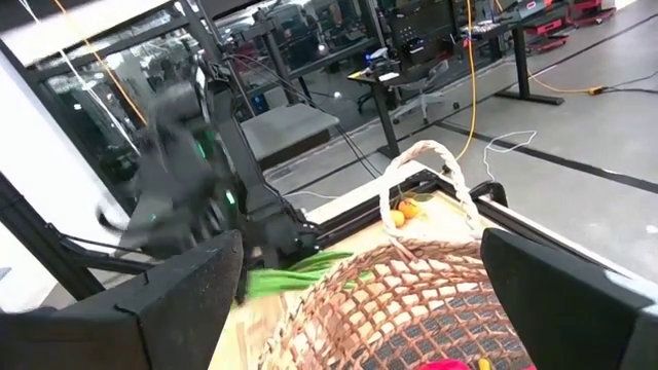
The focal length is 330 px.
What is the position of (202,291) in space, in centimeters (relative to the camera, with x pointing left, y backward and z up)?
(3.2, -7.9, -2.5)

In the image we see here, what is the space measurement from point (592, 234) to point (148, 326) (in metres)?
1.932

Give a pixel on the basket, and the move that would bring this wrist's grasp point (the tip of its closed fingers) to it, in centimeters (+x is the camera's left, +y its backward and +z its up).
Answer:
(412, 298), offset (-8.8, -31.5, -12.6)

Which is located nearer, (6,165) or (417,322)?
(417,322)

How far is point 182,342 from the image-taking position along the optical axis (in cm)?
7.2

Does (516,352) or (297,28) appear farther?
(297,28)

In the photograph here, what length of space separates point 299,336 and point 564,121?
2.772m

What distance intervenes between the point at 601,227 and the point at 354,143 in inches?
89.21

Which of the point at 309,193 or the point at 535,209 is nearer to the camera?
the point at 535,209

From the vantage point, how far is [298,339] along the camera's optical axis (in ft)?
1.152

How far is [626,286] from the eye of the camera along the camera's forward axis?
0.222 feet

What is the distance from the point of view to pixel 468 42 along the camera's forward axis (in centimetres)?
224.2

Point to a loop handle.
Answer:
(432, 163)

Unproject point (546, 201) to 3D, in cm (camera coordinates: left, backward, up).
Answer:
(-115.6, -182.0, -9.5)

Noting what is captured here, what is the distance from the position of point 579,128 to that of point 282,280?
2498 millimetres

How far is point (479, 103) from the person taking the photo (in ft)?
10.502

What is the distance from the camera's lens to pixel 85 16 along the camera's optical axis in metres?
2.973

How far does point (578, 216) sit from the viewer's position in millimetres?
1659

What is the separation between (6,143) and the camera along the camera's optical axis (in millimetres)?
2586
